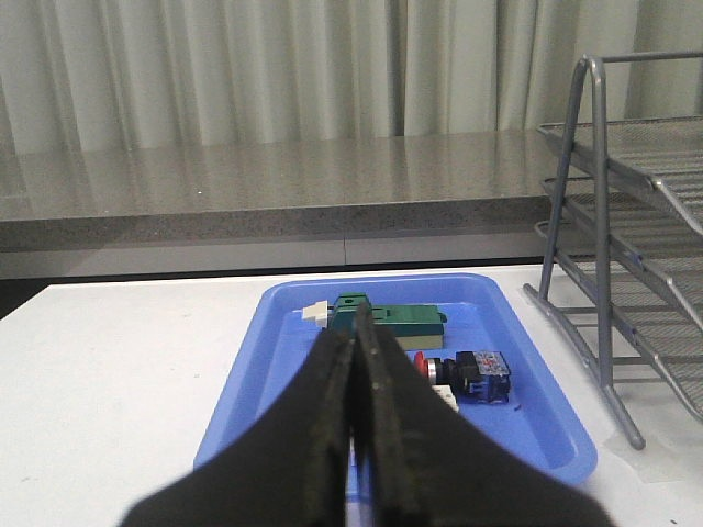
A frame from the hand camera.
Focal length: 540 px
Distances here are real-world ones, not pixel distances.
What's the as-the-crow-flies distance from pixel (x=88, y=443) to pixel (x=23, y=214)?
The distance is about 0.452 metres.
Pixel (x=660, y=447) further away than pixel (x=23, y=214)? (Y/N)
N
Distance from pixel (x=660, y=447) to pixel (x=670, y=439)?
My estimate is 0.013 metres.
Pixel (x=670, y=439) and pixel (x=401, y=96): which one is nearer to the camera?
Looks like pixel (x=670, y=439).
